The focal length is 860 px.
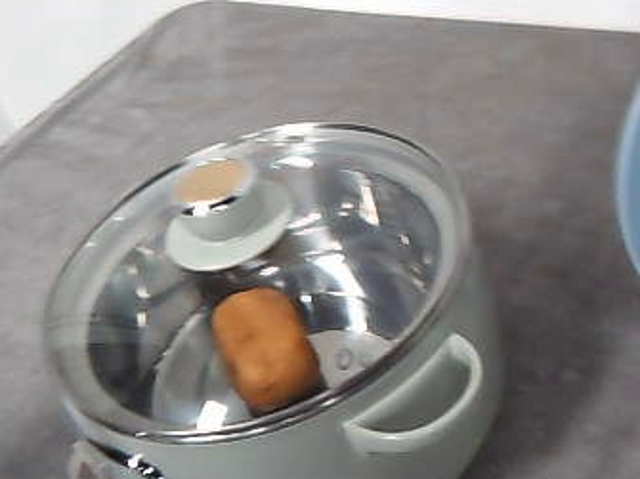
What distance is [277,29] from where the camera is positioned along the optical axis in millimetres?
975

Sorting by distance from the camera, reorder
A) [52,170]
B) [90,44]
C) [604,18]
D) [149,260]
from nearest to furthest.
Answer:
[149,260] < [604,18] < [52,170] < [90,44]

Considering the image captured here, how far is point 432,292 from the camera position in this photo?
414 mm

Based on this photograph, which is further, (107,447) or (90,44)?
(90,44)

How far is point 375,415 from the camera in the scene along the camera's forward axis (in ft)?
1.272

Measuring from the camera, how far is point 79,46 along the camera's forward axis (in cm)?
134.1

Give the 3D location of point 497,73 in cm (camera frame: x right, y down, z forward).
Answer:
(15.7, -14.6, 78.8)

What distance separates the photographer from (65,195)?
0.841 meters

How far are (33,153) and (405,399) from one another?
65.2 cm

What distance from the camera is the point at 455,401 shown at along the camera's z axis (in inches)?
16.16

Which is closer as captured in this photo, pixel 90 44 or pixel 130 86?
pixel 130 86

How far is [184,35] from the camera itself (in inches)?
40.73

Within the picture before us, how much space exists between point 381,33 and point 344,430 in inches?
23.60

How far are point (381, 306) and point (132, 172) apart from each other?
0.376 meters

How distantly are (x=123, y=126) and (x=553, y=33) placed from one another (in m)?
0.433

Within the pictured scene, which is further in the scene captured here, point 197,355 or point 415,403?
point 197,355

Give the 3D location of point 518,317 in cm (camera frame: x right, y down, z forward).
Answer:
(13.0, 5.1, 56.5)

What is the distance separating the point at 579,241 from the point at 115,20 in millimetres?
846

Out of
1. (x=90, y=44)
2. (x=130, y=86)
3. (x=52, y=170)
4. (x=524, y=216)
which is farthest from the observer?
(x=90, y=44)

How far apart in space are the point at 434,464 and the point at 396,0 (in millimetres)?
614

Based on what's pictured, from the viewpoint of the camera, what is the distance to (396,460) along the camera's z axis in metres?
0.402

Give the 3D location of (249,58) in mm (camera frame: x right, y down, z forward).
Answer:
(-76, -193, 946)

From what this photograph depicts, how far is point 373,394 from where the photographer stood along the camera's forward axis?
15.19 inches
